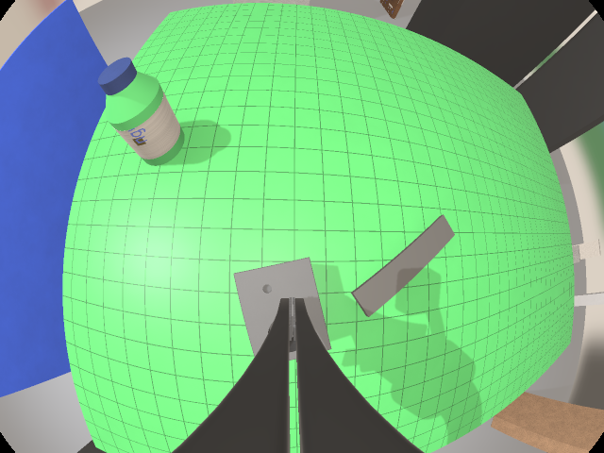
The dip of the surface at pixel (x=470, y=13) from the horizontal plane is 90°.
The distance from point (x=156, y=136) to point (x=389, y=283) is 0.251 m.
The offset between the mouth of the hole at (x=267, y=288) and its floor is 0.004 m.
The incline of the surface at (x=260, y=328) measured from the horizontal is 0°.
